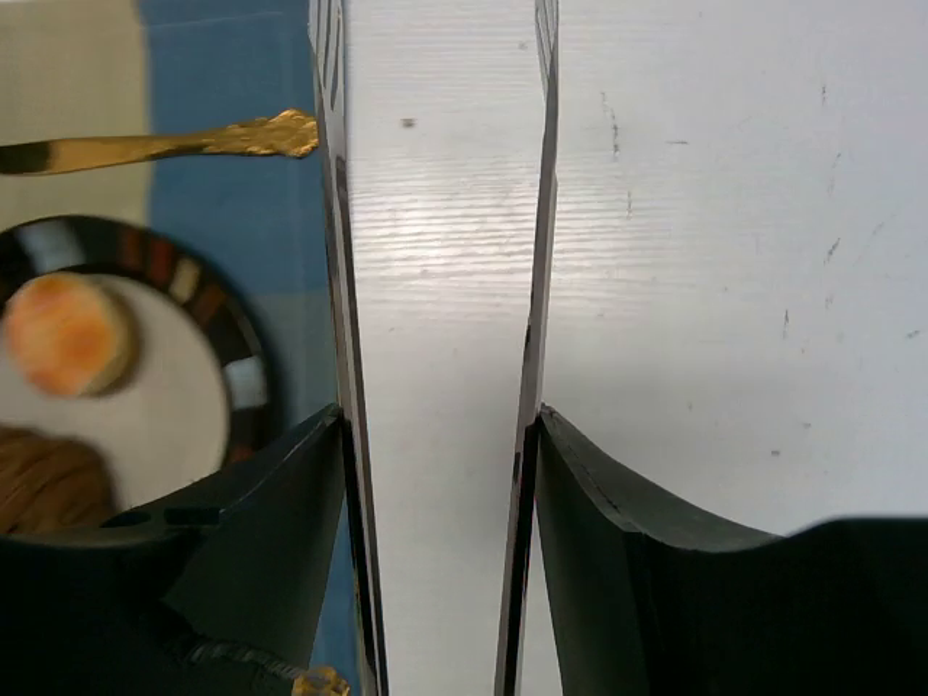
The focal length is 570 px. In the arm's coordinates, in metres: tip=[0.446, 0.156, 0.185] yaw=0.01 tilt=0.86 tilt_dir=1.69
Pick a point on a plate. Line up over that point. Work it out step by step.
Plate: pixel (189, 413)
Where the gripper would land: (491, 376)
Gap right in the picture ≈ -0.174 m
Gap up in the picture ≈ -0.024 m
Picture right, in the arm's axes = (cos(yaw), sin(yaw)) = (cos(0.01), sin(0.01)) = (1.000, 0.010)
Picture up, in the arm's axes = (-sin(yaw), cos(yaw)) = (-0.010, 1.000)
Move = gap right × picture right + gap up × picture up = -0.174 × (1.000, 0.010) + (-0.024) × (-0.010, 1.000) = (-0.174, -0.026) m
Goal = tip + move = (0.446, 0.156) + (-0.174, -0.026) = (0.272, 0.130) m
Distance to move = √((-0.174)² + (-0.026)²) = 0.176 m
Lined up already (within 0.02 m)? 0.176 ≥ 0.02, so no
